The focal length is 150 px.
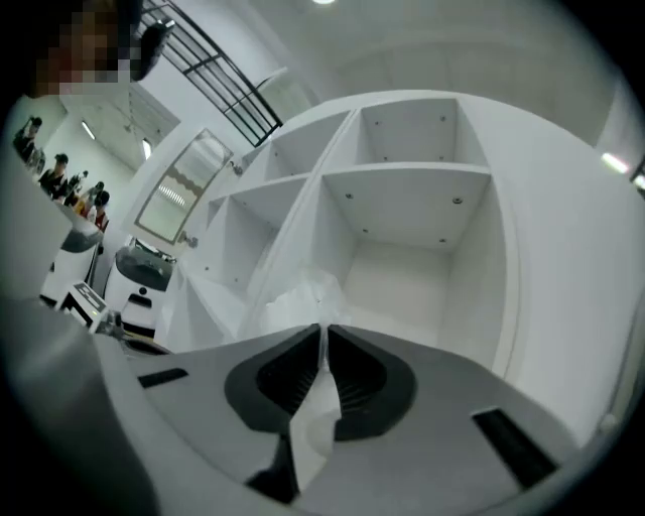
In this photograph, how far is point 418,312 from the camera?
0.308 meters

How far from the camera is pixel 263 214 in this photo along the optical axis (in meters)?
0.565

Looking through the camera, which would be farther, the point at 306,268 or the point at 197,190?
the point at 197,190

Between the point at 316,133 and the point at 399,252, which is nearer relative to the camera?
the point at 399,252

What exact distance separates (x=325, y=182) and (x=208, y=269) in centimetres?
51.9

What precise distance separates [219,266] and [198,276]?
0.290 feet

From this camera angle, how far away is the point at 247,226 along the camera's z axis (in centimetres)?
59.3

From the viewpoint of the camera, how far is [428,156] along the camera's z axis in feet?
1.287

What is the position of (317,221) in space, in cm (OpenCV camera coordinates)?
(-1.2, -6.4, 27.9)

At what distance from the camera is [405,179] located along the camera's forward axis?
20.3 cm

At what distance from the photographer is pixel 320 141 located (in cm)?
52.5

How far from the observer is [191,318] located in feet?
1.445

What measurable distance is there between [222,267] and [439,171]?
0.687 m

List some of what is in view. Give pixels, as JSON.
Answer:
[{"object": "pack", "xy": [303, 297]}]

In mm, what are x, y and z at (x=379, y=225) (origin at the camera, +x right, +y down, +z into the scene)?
(131, -72, 346)

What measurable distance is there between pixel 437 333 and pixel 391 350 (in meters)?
0.318

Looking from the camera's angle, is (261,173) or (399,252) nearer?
(399,252)

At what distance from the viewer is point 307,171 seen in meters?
0.710
